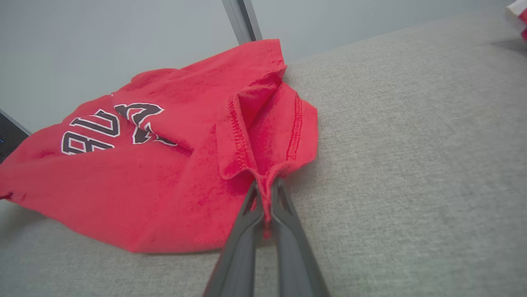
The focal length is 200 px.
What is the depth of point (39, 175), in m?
0.17
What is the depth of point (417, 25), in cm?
24.0
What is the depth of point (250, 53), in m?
0.25
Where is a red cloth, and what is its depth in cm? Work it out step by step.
Pixel: (147, 195)
Opposite edges: (62, 222), (299, 97)
Span in pixels = √((299 − 62)² + (222 − 97)²) = 268 px
Physical span ≈ 20.6 cm
Distance from the camera = focal length × physical span / span in pixels = 200 × 20.6 / 268 = 15.4 cm
